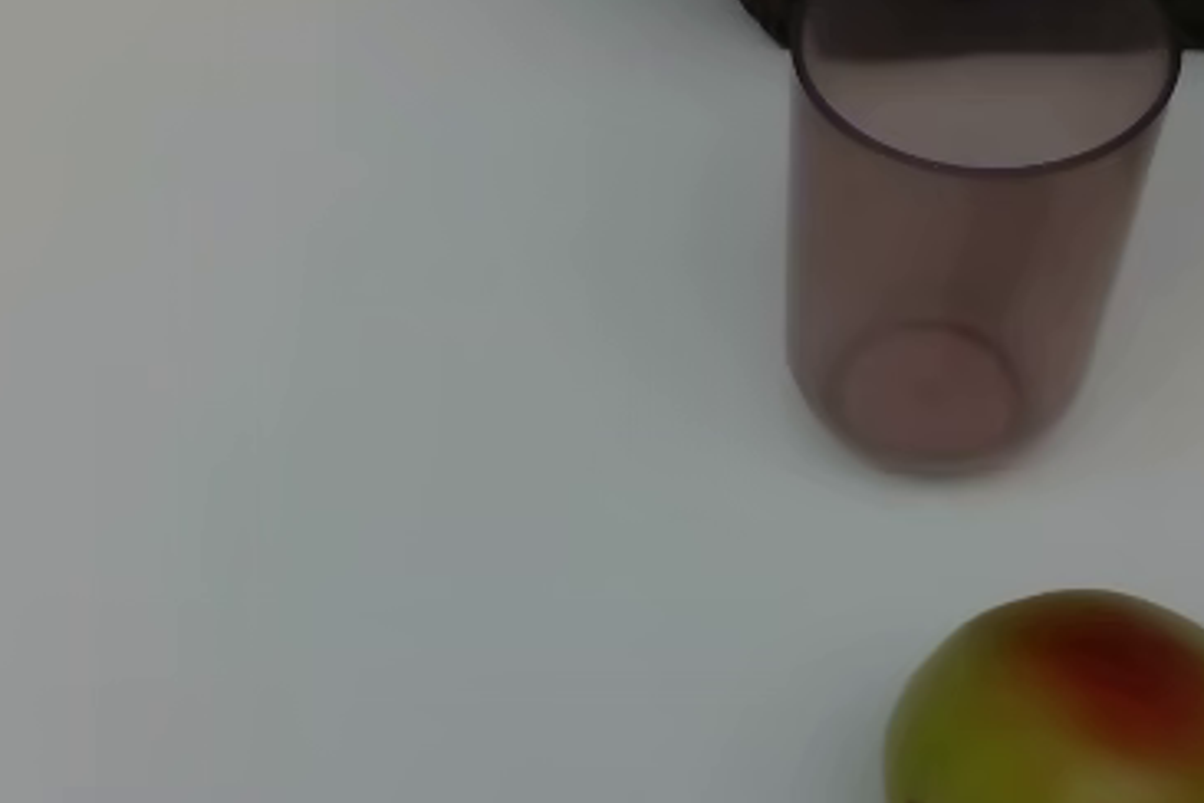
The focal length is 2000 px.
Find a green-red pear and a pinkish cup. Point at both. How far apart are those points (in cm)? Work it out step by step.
Green-red pear: at (1123, 791), depth ≈ 27.6 cm
Pinkish cup: at (975, 179), depth ≈ 29.7 cm
Difference across the image ≈ 8.9 cm
Depth difference = 29.7 − 27.6 = 2.1 cm
Distance = √(difference across the image² + depth difference²) = √(8.9² + 2.1²) = 9.1 cm
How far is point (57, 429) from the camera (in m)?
0.38
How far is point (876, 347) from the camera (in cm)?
34.1
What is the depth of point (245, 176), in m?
0.42
